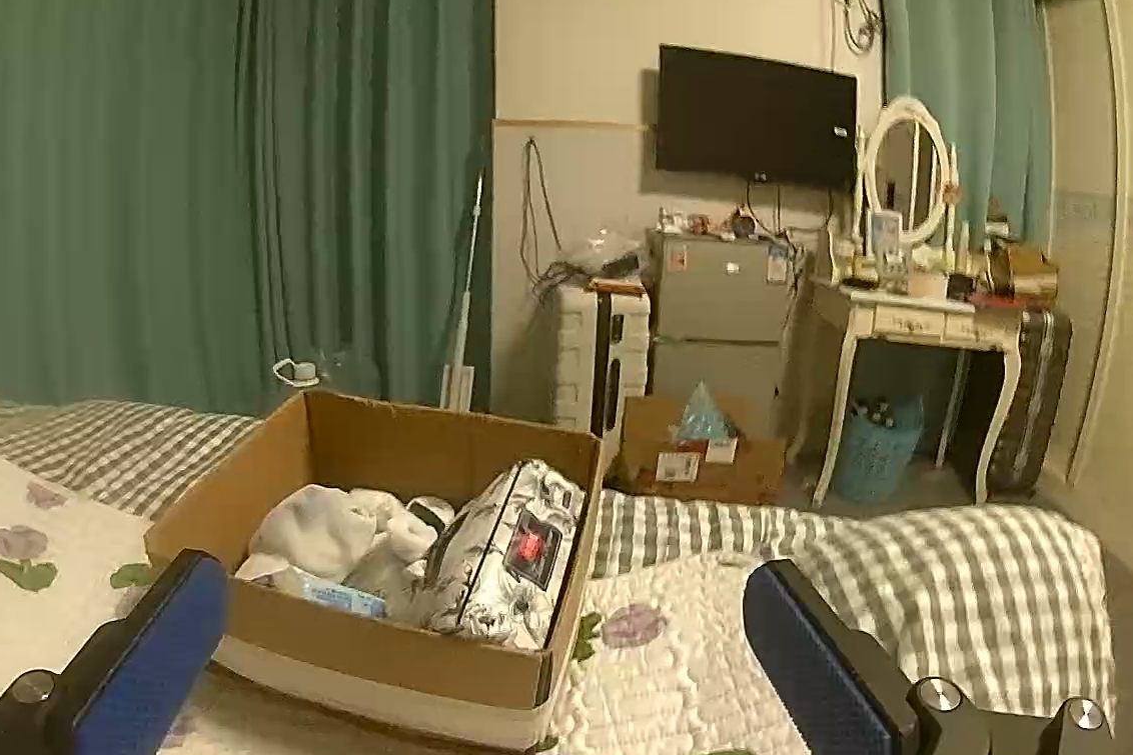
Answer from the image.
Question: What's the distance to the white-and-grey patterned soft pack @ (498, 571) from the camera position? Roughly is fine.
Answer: 26 cm.

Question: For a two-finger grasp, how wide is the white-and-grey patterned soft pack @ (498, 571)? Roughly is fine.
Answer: 6 cm.

